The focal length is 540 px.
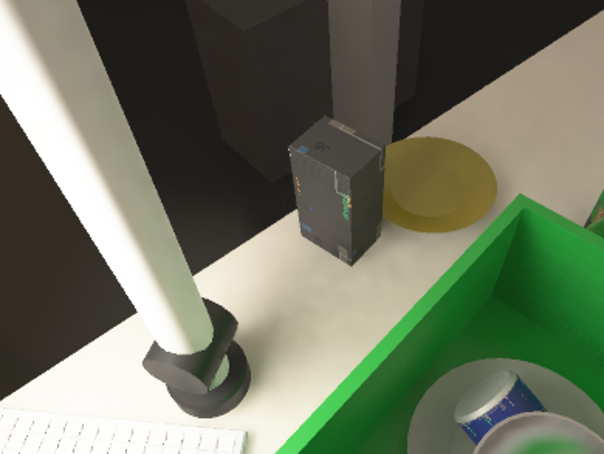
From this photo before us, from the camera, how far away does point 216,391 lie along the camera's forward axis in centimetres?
58.1

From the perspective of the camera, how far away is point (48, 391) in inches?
25.09

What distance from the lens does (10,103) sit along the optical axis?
0.297 m

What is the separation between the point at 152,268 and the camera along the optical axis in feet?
1.341

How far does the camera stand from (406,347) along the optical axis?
0.479 metres

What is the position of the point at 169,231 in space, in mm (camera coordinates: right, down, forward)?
(-99, 4, 411)

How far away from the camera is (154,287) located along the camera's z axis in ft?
1.390

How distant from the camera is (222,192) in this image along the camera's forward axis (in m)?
1.983

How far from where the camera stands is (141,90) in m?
2.409
